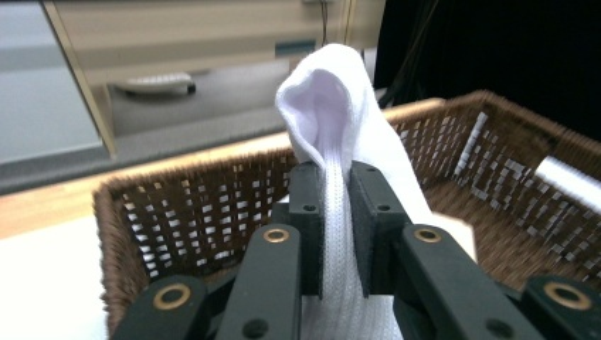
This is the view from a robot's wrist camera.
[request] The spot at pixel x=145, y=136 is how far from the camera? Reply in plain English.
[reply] Seen from the camera, the spot at pixel x=145, y=136 lies at a depth of 1.50 m.
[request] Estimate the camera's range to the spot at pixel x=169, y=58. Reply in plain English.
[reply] The spot at pixel x=169, y=58 appears at a camera distance of 1.27 m.
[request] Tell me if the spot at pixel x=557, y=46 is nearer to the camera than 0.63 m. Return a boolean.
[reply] False
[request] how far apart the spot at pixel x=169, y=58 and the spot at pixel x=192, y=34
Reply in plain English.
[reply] The Euclidean distance from the spot at pixel x=169, y=58 to the spot at pixel x=192, y=34 measures 0.14 m.
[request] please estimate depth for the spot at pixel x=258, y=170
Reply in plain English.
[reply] By my estimate, the spot at pixel x=258, y=170 is 0.24 m from the camera.
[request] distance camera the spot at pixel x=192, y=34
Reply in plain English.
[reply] The camera sees the spot at pixel x=192, y=34 at a depth of 1.25 m.
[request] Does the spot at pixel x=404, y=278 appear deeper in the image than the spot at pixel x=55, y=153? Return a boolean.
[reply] False
